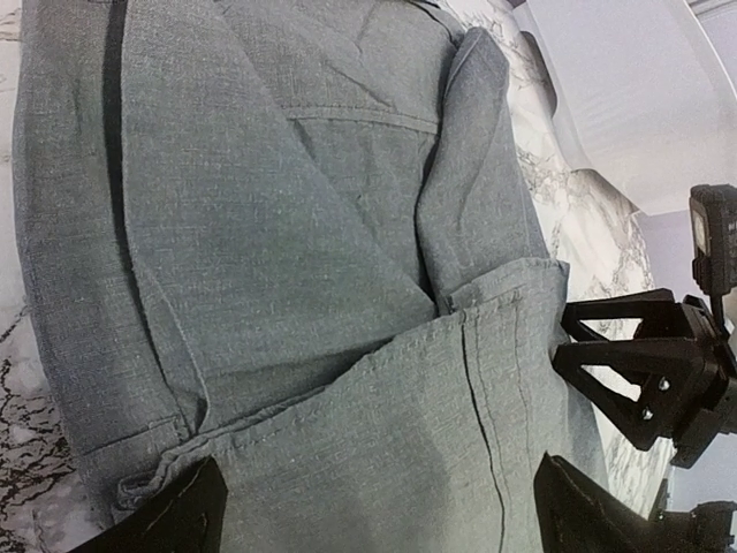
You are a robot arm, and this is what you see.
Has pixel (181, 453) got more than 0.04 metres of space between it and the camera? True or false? True
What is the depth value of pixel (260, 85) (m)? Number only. 0.107
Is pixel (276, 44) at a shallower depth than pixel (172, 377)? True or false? False
